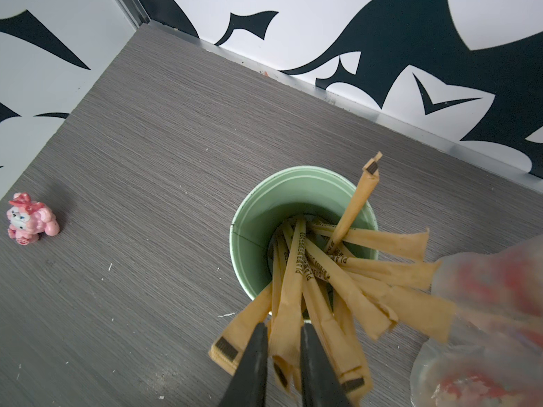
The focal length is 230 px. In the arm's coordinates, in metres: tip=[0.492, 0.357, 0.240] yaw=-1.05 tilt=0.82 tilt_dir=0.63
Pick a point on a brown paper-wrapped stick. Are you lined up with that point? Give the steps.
Brown paper-wrapped stick: pixel (227, 350)
Where the gripper would land if lowered vertically: (290, 332)
Gap right in the picture ≈ -0.030 m
Gap up in the picture ≈ -0.008 m
Picture right, in the arm's axes = (cos(yaw), sin(yaw)) = (cos(-1.05), sin(-1.05)) = (0.498, -0.867)
Picture up, in the arm's axes = (-sin(yaw), cos(yaw)) = (0.867, 0.498)
Move = gap right × picture right + gap up × picture up = -0.030 × (0.498, -0.867) + (-0.008) × (0.867, 0.498) = (-0.022, 0.022) m
Target = tip + move = (0.492, 0.357) + (-0.022, 0.022) = (0.470, 0.379) m
Distance to move = √((-0.022)² + 0.022²) = 0.031 m
Lined up (within 0.02 m)? 0.031 ≥ 0.02, so no
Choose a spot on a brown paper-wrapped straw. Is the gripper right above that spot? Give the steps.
Brown paper-wrapped straw: pixel (375, 322)
Where the gripper would land if lowered vertically: (290, 332)
Gap right in the picture ≈ 0.035 m
Gap up in the picture ≈ 0.004 m
Picture right, in the arm's axes = (cos(yaw), sin(yaw)) = (cos(-1.05), sin(-1.05)) = (0.498, -0.867)
Picture up, in the arm's axes = (-sin(yaw), cos(yaw)) = (0.867, 0.498)
Move = gap right × picture right + gap up × picture up = 0.035 × (0.498, -0.867) + 0.004 × (0.867, 0.498) = (0.021, -0.028) m
Target = tip + move = (0.492, 0.357) + (0.021, -0.028) = (0.513, 0.329) m
Distance to move = √(0.021² + (-0.028)²) = 0.035 m
Lined up (within 0.02 m)? 0.035 ≥ 0.02, so no
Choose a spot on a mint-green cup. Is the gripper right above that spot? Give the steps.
Mint-green cup: pixel (303, 189)
Where the gripper would land if lowered vertically: (290, 332)
Gap right in the picture ≈ 0.002 m
Gap up in the picture ≈ 0.094 m
Picture right, in the arm's axes = (cos(yaw), sin(yaw)) = (cos(-1.05), sin(-1.05)) = (0.498, -0.867)
Picture up, in the arm's axes = (-sin(yaw), cos(yaw)) = (0.867, 0.498)
Move = gap right × picture right + gap up × picture up = 0.002 × (0.498, -0.867) + 0.094 × (0.867, 0.498) = (0.082, 0.045) m
Target = tip + move = (0.492, 0.357) + (0.082, 0.045) = (0.574, 0.402) m
Distance to move = √(0.082² + 0.045²) = 0.094 m
Lined up (within 0.02 m)? 0.094 ≥ 0.02, so no
